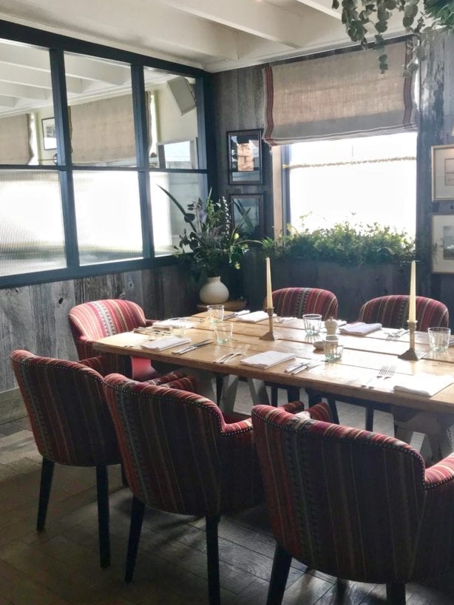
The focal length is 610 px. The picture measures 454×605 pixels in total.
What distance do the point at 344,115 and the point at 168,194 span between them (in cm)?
168

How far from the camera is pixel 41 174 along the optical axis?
461 cm

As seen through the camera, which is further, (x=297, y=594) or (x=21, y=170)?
(x=21, y=170)

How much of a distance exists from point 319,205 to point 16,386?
2917 mm

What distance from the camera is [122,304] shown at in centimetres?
416

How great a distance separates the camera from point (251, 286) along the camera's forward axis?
19.0 feet

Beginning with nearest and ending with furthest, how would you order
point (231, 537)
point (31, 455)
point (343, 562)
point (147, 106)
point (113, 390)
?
1. point (343, 562)
2. point (113, 390)
3. point (231, 537)
4. point (31, 455)
5. point (147, 106)

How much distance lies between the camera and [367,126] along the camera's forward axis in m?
4.76

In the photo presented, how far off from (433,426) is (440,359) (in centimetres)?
38

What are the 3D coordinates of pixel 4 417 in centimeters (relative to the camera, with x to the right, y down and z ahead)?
(-155, 80, 433)

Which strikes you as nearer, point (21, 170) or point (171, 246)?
point (21, 170)

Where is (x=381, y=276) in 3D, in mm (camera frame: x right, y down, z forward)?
(1236, -204, 4853)

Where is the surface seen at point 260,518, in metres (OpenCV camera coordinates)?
(0.16, 1.00, 2.85)

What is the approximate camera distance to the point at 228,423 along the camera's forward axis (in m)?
2.74

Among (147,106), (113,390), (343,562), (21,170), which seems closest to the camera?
(343,562)

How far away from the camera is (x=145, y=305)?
214 inches

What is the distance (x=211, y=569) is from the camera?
211 cm

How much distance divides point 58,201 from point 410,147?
2.77 m

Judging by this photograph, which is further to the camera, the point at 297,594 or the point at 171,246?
the point at 171,246

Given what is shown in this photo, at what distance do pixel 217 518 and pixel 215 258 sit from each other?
11.4ft

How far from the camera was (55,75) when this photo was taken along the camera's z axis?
462 cm

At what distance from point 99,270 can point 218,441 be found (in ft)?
10.6

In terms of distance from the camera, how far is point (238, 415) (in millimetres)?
2849
